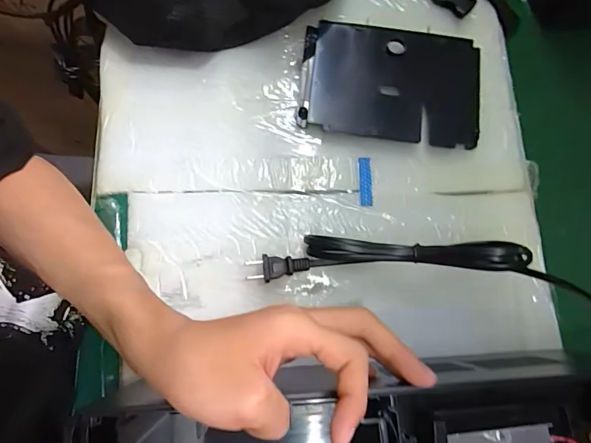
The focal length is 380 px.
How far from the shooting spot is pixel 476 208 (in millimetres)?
372

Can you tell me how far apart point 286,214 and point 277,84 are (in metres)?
0.137

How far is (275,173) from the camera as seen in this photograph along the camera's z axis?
36.9 centimetres

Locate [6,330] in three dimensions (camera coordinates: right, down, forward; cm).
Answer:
(-18.2, 6.8, 23.8)

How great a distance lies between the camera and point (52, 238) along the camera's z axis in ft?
0.817

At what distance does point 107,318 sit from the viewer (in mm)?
214

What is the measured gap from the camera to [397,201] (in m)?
0.366

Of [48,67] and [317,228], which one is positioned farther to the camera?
[48,67]

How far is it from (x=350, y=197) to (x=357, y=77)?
12.3cm

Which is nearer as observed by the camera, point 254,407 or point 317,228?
point 254,407

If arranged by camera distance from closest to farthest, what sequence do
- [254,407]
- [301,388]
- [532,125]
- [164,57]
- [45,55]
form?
[254,407] → [301,388] → [164,57] → [532,125] → [45,55]

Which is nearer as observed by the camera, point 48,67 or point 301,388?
point 301,388

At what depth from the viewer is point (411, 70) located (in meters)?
0.386

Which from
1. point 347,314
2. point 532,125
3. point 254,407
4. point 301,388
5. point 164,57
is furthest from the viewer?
point 532,125

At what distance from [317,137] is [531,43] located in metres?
0.317

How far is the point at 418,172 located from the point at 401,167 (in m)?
0.018

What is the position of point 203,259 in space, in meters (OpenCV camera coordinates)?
(-0.085, 0.035, 0.350)

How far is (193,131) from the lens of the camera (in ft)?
1.241

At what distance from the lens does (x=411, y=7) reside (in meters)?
0.418

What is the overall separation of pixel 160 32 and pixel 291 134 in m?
0.151

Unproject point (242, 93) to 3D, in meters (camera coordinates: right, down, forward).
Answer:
(-0.053, -0.130, 0.385)

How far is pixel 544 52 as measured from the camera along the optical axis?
0.470 meters

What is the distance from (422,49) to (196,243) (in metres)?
0.302
